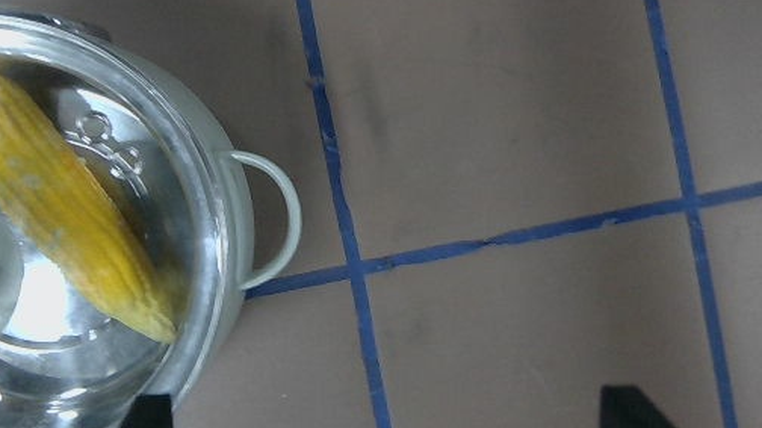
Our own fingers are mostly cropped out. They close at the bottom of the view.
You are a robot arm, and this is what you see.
i need the depth for the lid
Give it in cm.
=> 37.8 centimetres.
Is the lid to the gripper's left or to its right?
=> Left.
